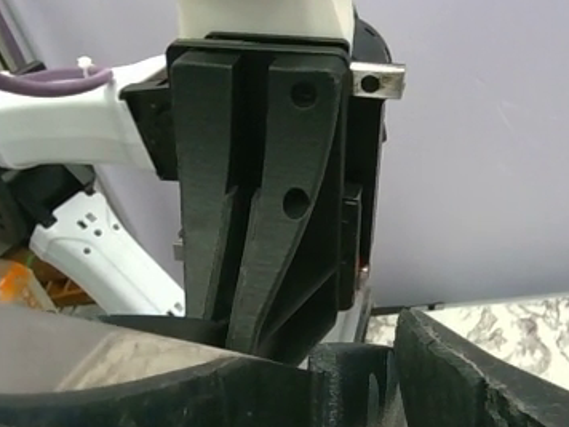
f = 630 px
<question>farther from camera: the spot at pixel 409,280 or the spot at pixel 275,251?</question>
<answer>The spot at pixel 409,280.</answer>
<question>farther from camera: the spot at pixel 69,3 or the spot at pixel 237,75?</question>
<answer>The spot at pixel 69,3.</answer>
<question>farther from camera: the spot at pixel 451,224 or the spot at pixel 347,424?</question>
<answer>The spot at pixel 451,224.</answer>
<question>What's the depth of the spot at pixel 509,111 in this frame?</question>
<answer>25.4 inches.</answer>
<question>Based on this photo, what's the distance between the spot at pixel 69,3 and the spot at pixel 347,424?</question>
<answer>27.0 inches.</answer>
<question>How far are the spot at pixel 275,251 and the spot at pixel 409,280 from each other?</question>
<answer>24.4 inches.</answer>
